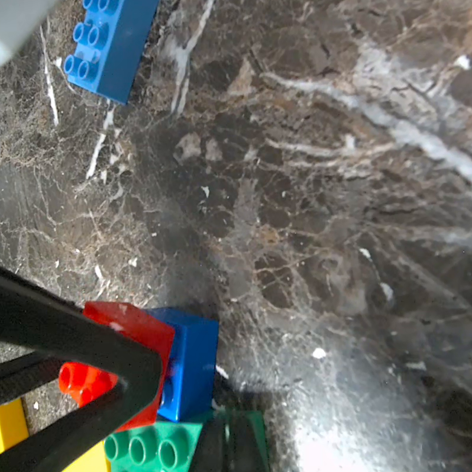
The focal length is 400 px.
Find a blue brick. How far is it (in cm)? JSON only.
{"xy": [122, 0], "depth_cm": 19.3}
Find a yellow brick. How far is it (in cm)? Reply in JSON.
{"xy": [0, 426], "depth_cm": 23.1}
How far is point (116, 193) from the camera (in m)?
0.210
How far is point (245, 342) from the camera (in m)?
0.149
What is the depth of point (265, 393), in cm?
14.1
